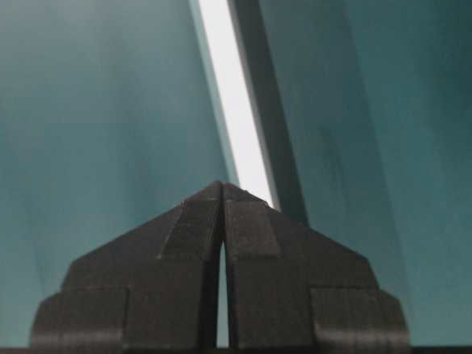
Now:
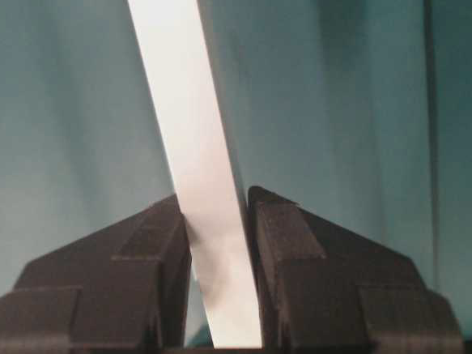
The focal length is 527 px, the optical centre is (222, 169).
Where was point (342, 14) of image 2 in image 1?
[448, 84]
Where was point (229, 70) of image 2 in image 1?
[318, 151]
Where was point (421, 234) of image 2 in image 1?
out of view
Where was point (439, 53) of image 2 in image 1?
out of view
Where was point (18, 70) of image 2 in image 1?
[91, 157]
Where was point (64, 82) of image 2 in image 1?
[137, 168]
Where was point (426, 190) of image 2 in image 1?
out of view
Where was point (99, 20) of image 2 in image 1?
[177, 102]
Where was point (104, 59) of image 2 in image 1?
[180, 143]
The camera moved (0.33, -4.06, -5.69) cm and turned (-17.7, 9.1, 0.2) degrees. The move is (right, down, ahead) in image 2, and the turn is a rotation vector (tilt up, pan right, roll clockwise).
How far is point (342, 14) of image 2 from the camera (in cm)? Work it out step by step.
In image 1: (448, 84)
Lens distortion: small
Corrected for the turn = (448, 84) rotated by (17.7, -9.1, -0.2) degrees = (371, -88)
Shift in y = -88 - 14 = -102 px
Pixels from centre = -88 - 169 = -257 px
Depth = (focal length × move down - pixels from centre × move ahead) / shift = (527 × (-4.06) - (-257) × (-5.69)) / (-102) = (-2139.62 - 1462.33) / (-102) = -3601.95 / (-102) = 35.3 cm
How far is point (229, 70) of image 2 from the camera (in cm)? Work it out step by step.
In image 1: (318, 151)
Lens distortion: small
Corrected for the turn = (318, 151) rotated by (17.7, -9.1, -0.2) degrees = (235, -18)
Shift in y = -18 - 70 = -88 px
Pixels from centre = -18 - 169 = -187 px
Depth = (focal length × move down - pixels from centre × move ahead) / shift = (527 × (-4.06) - (-187) × (-5.69)) / (-88) = (-2139.62 - 1064.03) / (-88) = -3203.65 / (-88) = 36.4 cm
